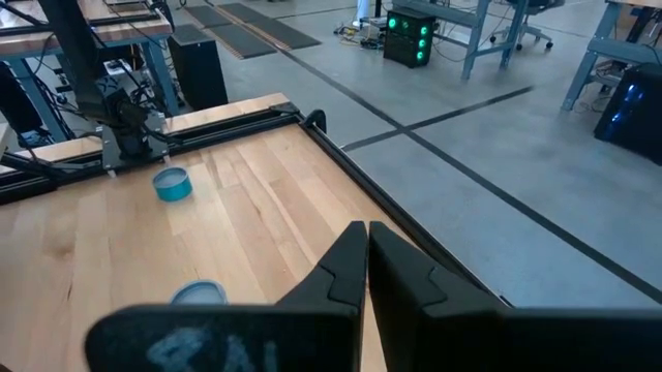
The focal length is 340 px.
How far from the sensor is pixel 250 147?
76.0 centimetres

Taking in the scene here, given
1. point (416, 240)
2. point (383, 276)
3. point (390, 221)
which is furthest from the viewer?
point (390, 221)

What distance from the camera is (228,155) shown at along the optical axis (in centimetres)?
73.4

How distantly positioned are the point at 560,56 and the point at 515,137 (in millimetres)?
2230

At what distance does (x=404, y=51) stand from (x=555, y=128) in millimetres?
1721

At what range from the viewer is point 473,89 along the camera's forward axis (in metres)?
3.161

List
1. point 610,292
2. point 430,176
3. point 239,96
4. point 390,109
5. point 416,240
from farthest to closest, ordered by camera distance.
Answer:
point 239,96 > point 390,109 > point 430,176 > point 610,292 > point 416,240

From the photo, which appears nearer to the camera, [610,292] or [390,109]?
[610,292]

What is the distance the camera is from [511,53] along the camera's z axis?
11.915ft

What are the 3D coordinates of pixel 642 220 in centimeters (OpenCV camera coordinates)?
(171.4, 20.7, 179.7)

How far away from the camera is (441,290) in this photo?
6.3cm

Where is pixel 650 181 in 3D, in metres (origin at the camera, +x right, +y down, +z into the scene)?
(2.018, -0.009, 2.068)

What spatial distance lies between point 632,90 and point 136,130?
9.504 feet

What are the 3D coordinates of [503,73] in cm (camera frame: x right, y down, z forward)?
(182.4, -115.1, 347.2)

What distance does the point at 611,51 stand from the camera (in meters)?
2.387

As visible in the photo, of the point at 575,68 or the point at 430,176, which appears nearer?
the point at 430,176

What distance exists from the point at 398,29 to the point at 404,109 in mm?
1239

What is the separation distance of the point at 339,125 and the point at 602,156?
1.872 metres

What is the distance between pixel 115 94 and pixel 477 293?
725mm

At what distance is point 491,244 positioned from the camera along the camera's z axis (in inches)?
65.44

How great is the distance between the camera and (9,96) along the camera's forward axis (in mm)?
1823

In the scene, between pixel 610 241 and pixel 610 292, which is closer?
pixel 610 292

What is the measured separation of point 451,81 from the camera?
3.318 m
